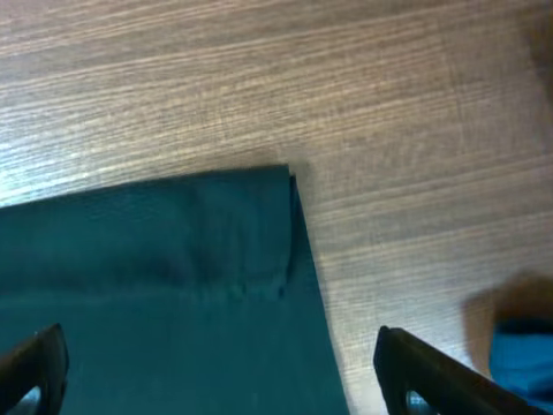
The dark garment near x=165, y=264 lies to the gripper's left.
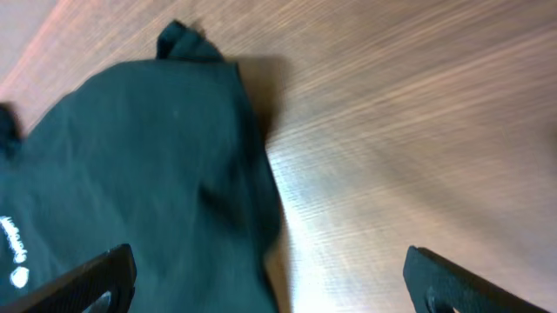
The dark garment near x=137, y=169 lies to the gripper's left.
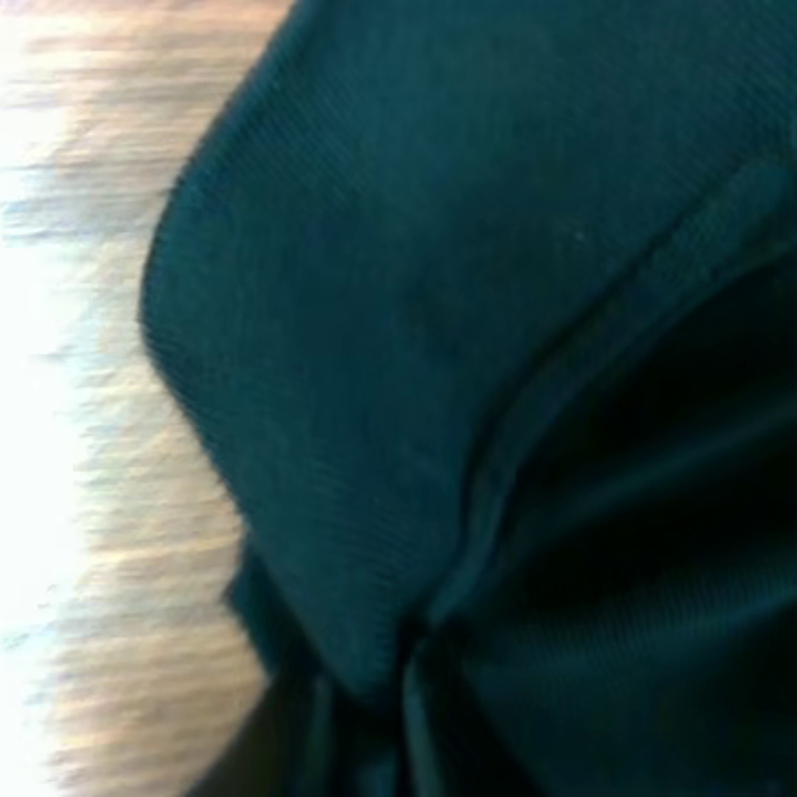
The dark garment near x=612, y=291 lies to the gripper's right.
